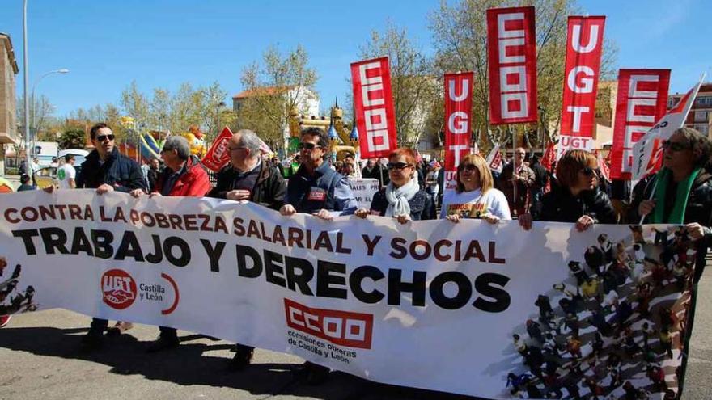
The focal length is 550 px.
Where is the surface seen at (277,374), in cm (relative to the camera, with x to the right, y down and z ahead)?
(-62, 139, 442)

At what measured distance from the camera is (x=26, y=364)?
455 centimetres

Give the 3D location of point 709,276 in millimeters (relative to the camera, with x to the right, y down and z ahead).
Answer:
(5465, 1187, 8547)

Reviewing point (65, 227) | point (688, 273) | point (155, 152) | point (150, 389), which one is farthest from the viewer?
point (155, 152)

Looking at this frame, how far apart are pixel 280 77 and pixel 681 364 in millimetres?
39853

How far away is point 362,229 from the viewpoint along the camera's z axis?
4.02m

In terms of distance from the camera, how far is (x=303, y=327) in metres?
4.16

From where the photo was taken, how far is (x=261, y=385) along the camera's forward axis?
13.7 ft

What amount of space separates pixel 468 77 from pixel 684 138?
5927 millimetres

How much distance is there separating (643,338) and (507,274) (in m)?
0.90

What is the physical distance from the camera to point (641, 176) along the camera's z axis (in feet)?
15.5

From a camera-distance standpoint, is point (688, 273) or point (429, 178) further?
point (429, 178)

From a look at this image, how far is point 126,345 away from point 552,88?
31.0 m

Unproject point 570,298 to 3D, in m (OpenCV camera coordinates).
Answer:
(1.38, 0.63, 3.55)

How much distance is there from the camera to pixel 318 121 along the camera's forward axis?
1576 inches

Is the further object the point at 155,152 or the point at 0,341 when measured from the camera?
the point at 155,152

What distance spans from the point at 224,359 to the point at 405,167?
7.45 feet

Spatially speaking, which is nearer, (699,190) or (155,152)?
(699,190)

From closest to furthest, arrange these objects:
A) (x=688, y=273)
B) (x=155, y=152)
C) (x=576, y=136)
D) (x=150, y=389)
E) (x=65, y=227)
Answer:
(x=688, y=273)
(x=150, y=389)
(x=65, y=227)
(x=576, y=136)
(x=155, y=152)

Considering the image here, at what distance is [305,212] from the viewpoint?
445 centimetres

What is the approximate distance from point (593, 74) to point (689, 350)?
3.03 meters

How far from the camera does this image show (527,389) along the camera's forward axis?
360cm

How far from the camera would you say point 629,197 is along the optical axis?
8.05 metres
